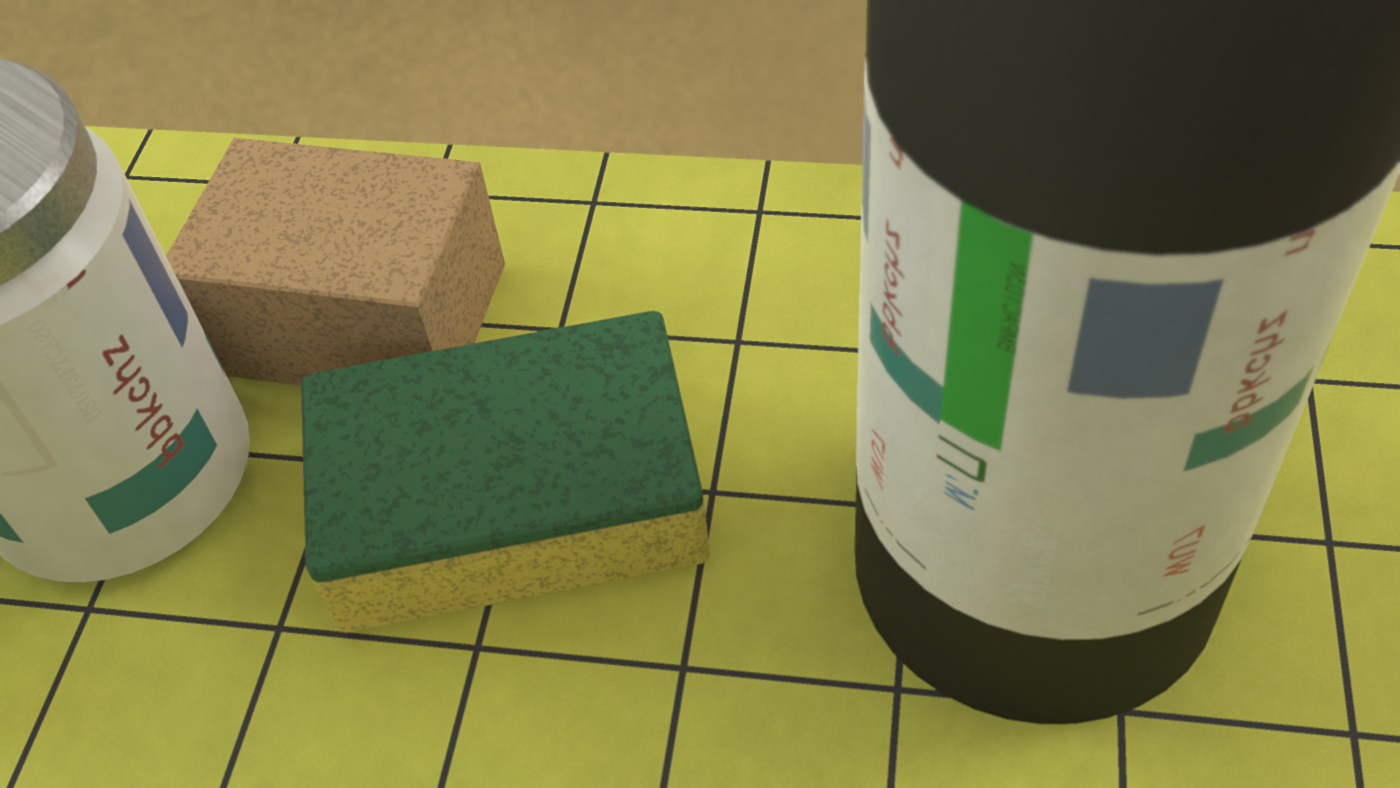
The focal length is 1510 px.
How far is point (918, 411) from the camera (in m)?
0.279
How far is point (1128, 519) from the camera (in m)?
0.276
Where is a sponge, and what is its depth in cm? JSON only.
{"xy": [498, 472], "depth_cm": 35.9}
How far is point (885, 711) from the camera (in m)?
0.347
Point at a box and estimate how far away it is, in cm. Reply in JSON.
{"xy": [336, 257], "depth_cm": 39.0}
